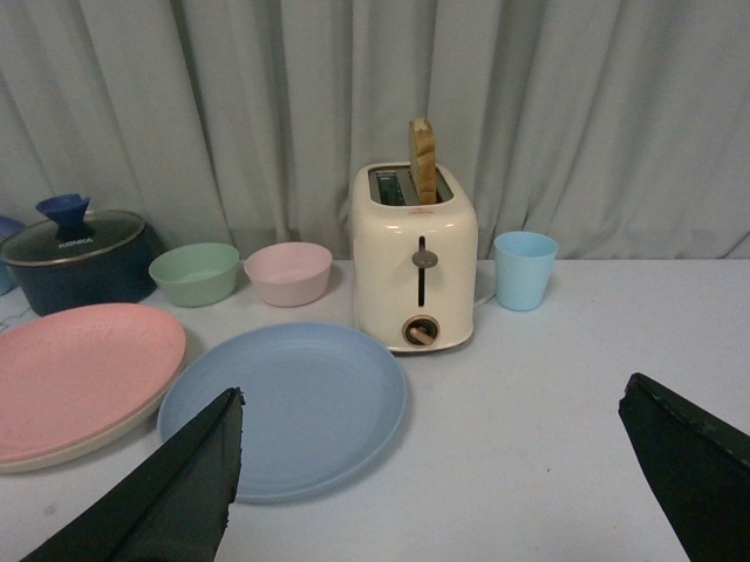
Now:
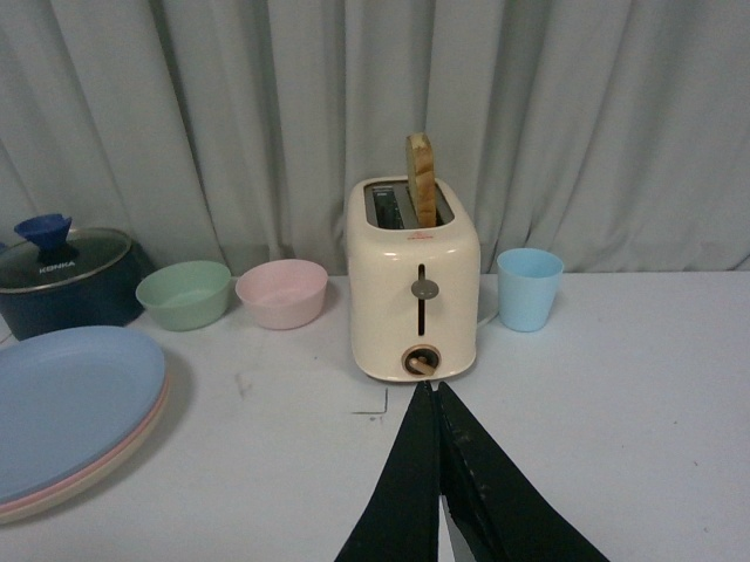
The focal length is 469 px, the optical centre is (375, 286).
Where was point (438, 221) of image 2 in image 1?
[438, 200]
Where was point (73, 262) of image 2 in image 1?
[90, 239]
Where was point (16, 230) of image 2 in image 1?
[38, 207]
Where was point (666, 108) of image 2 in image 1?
[656, 98]
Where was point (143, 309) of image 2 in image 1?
[156, 287]
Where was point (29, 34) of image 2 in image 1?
[56, 22]
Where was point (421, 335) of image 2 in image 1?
[421, 306]
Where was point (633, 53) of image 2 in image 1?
[624, 45]
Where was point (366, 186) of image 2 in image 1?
[370, 170]
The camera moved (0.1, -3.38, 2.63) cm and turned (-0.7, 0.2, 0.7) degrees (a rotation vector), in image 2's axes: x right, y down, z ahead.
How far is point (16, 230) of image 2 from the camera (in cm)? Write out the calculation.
Match in image 1: (38, 207)
Lens distortion: small
With the camera's turn undone = (38, 207) rotated by (0.7, -0.2, -0.7) degrees = (34, 205)
Shift in y = 205 - 230 = -25 px
Pixels from centre = 205 - 286 = -81 px
Depth = (focal length * move down - pixels from centre * move ahead) / shift = (469 * (-3.38) - (-81) * 2.63) / (-25) = (-1585.22 - (-213.03)) / (-25) = -1372.19 / (-25) = 54.9 cm
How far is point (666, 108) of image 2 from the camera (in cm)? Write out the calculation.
Match in image 1: (656, 98)
Lens distortion: small
With the camera's turn undone = (656, 98) rotated by (0.7, -0.2, -0.7) degrees = (653, 88)
Shift in y = 88 - 108 = -20 px
Pixels from centre = 88 - 286 = -198 px
Depth = (focal length * move down - pixels from centre * move ahead) / shift = (469 * (-3.38) - (-198) * 2.63) / (-20) = (-1585.22 - (-520.74)) / (-20) = -1064.48 / (-20) = 53.2 cm
